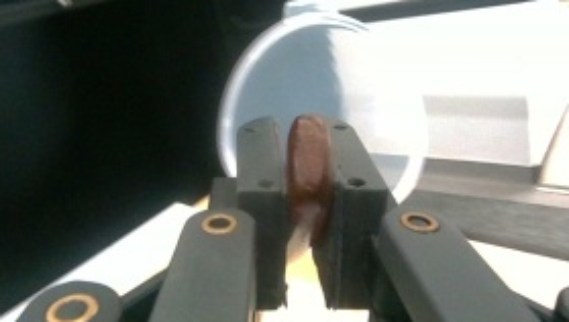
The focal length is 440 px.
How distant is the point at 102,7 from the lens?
1210mm

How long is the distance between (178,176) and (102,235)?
0.314 metres

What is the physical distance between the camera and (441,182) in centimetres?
193.8

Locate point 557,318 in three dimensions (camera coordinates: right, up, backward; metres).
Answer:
(0.035, -0.020, -0.062)

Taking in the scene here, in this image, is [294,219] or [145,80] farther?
[145,80]

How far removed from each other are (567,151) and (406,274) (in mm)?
2019

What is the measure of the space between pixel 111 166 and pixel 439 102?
1330 millimetres

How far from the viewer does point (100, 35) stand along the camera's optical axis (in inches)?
47.91

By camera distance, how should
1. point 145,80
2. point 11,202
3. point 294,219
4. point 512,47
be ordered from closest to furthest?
point 294,219
point 11,202
point 145,80
point 512,47

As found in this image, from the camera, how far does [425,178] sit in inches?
78.84

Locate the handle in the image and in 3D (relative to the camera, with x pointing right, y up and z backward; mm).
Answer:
(308, 164), at (5, 0, -87)

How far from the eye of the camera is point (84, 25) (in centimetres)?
117.5

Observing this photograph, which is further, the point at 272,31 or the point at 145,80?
the point at 145,80

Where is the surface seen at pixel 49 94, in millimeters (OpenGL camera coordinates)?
(-627, 176, -1130)

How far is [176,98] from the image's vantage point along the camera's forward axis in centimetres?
145.1

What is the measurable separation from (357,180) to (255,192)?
19 millimetres

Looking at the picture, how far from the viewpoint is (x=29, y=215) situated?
1.131 metres

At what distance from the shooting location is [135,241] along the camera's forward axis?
645 millimetres
